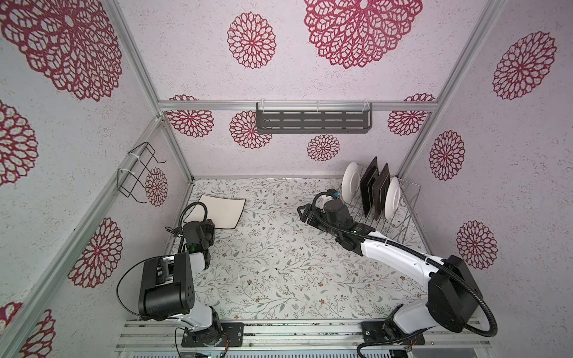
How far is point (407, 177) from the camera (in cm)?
123.8
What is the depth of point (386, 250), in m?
0.54
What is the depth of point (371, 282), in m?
0.88
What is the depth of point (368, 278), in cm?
88.9
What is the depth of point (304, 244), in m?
0.98
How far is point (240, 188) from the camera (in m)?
1.19
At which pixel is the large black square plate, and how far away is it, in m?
(370, 174), 0.980 m
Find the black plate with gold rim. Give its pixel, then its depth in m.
(379, 188), 0.932 m
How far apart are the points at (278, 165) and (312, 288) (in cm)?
66.4
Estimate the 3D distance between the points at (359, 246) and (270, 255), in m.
0.45
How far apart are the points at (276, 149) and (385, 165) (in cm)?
52.7
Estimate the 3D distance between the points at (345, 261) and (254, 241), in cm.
40.1
